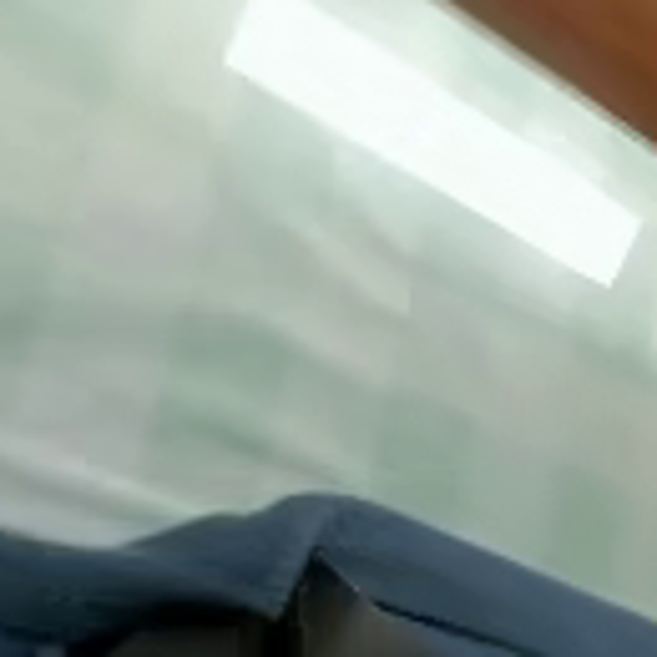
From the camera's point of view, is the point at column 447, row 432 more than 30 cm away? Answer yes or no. Yes
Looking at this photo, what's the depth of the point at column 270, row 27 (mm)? 370 mm
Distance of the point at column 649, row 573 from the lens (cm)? 44.1 cm
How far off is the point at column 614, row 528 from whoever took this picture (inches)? 17.0 in
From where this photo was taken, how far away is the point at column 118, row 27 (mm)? 337 mm
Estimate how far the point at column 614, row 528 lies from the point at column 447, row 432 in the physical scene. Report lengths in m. 0.086 m
